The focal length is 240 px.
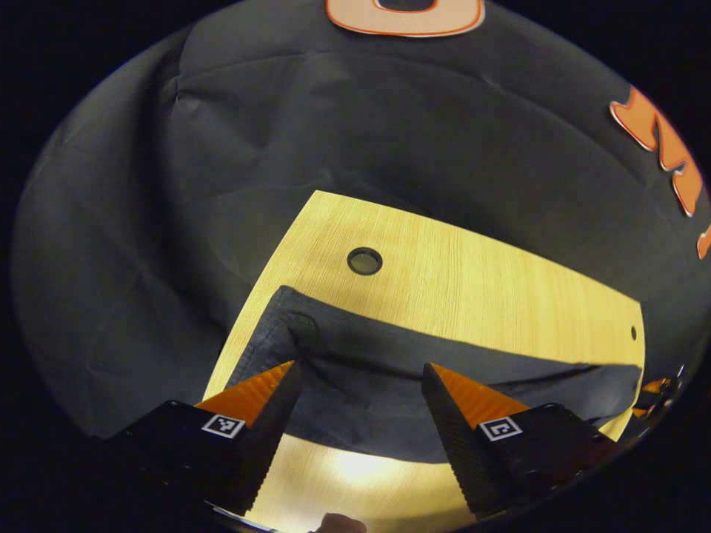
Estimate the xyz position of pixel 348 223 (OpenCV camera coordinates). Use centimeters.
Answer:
(-1.2, -8.2, 39.0)

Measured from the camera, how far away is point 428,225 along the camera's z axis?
16.05 inches

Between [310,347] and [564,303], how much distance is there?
19.11 inches

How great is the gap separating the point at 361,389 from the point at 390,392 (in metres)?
0.035

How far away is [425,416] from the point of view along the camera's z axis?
22.2cm

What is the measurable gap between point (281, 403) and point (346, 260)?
0.850 feet

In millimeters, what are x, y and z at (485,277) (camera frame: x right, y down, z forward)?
(217, 20, 353)

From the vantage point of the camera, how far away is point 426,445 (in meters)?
0.197

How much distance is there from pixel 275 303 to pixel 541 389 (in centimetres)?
42.9

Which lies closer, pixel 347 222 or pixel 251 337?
pixel 251 337

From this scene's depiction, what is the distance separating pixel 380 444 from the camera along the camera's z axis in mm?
198

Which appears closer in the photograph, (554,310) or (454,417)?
(454,417)

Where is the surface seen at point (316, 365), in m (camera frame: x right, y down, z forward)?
(-0.047, 0.132, 0.254)

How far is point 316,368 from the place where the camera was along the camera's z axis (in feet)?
0.828

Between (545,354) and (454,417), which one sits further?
(545,354)

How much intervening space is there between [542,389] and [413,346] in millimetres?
247

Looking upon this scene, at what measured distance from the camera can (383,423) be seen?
0.216m

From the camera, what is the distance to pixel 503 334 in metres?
0.293

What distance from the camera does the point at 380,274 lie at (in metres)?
0.336

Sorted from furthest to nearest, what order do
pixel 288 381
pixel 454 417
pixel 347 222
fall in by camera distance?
pixel 347 222 → pixel 288 381 → pixel 454 417

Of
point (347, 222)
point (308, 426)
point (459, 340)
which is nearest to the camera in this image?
point (308, 426)

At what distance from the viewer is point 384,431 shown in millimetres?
210

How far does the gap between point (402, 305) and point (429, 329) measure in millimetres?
52
